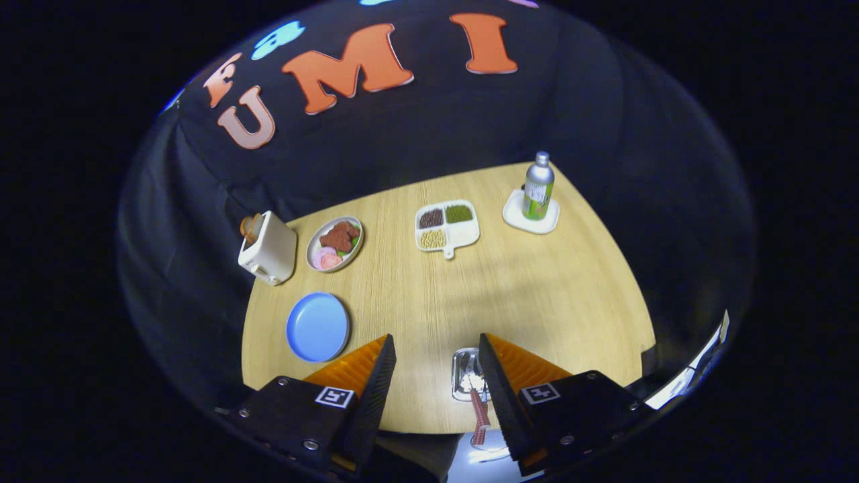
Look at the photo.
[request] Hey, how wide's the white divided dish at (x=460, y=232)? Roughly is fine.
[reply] 0.16 meters
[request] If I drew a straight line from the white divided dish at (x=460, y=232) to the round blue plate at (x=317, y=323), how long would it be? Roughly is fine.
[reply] 0.43 meters
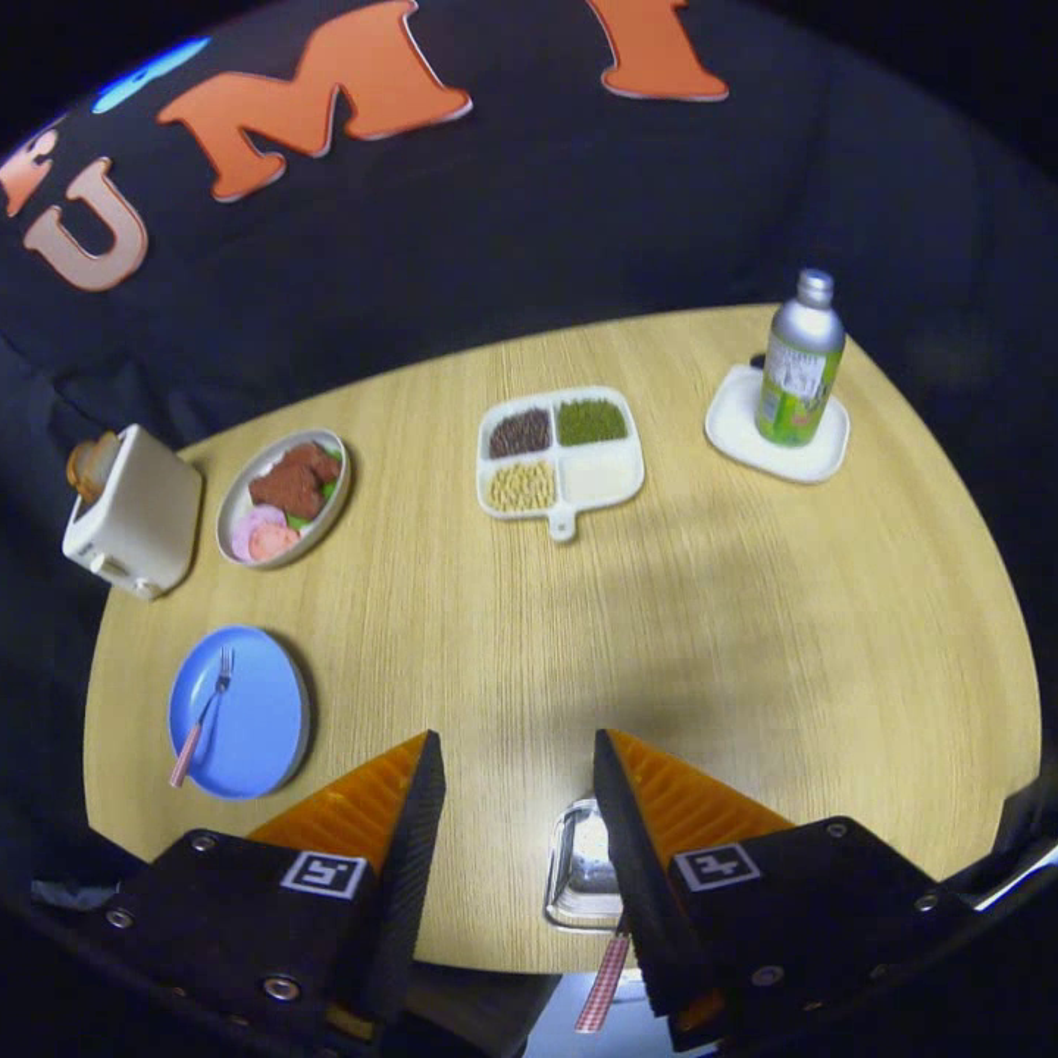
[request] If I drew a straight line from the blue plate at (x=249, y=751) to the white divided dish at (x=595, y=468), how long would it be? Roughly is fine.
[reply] 0.45 meters
